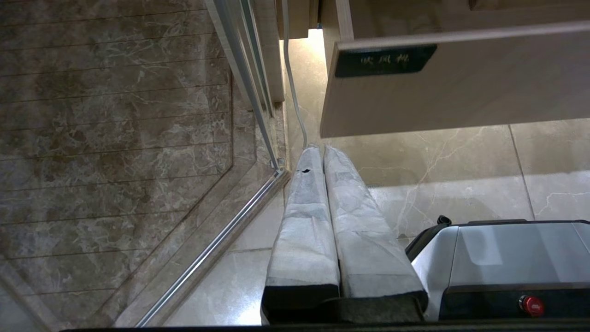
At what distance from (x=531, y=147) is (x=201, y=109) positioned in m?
0.814

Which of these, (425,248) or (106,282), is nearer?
(425,248)

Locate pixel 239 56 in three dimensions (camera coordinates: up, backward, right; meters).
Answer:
(0.100, -0.262, -0.047)

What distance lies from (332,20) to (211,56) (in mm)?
434

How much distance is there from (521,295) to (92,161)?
2.863 ft

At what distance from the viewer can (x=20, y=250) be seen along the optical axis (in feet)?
2.159

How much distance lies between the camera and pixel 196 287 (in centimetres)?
65.4

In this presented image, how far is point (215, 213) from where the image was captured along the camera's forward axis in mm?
671

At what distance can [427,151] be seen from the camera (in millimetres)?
727

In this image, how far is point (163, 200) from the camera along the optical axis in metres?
0.681

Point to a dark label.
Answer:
[385, 59]

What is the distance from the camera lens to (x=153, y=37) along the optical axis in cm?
78.8

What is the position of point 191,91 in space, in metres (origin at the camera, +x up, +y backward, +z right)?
(0.197, -0.752, -0.254)

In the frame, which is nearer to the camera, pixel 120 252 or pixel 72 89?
pixel 120 252

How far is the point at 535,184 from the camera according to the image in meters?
0.708

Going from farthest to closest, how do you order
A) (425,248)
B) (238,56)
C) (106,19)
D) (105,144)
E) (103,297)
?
(106,19) > (105,144) > (103,297) > (425,248) > (238,56)

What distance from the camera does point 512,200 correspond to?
2.295 ft

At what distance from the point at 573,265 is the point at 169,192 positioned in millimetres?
746
